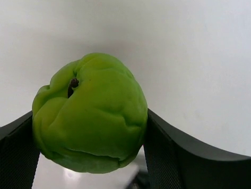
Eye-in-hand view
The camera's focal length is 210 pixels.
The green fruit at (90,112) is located 51 mm from the end effector's fingertips.
